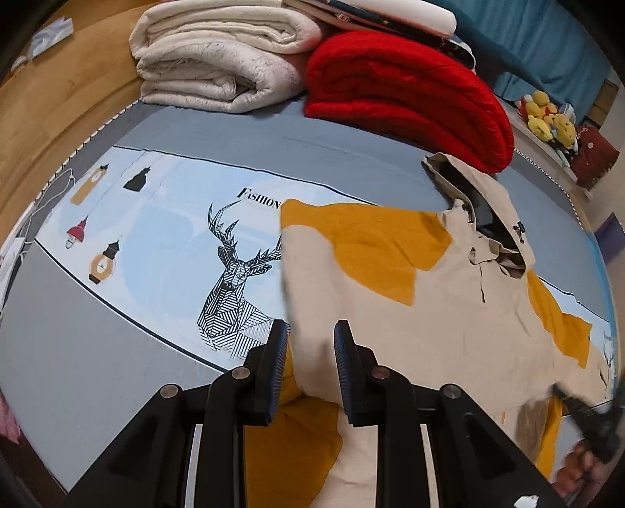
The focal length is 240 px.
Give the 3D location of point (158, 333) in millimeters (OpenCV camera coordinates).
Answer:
(-189, 85, 247)

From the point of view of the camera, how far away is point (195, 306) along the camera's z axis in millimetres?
273

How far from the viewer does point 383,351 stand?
0.814ft

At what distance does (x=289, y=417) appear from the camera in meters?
0.216

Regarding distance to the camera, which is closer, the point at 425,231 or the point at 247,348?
the point at 247,348

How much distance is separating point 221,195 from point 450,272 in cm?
37.5

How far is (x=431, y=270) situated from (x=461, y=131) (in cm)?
39.7

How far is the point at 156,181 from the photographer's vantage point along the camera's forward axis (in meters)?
0.369

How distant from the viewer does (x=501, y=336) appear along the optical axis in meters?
0.280

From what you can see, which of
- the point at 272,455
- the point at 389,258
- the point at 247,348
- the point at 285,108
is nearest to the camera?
the point at 272,455

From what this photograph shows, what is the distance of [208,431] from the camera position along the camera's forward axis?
0.168 feet

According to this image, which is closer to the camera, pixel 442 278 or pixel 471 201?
pixel 442 278

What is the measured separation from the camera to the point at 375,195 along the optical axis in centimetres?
40.4

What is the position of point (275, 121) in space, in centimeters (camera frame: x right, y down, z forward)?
(-8.2, -33.6, 48.9)

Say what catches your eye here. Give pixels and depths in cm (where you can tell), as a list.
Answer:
- red blanket [406,105]: 42.9 cm
- printed deer [238,281]: 29.7 cm
- hood [484,203]: 36.4 cm
- jacket [410,305]: 27.9 cm
- bed [97,351]
- white blanket [219,58]

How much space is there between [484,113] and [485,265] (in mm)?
342

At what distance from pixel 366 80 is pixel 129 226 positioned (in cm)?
54.8

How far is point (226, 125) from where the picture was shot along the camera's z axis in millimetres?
471
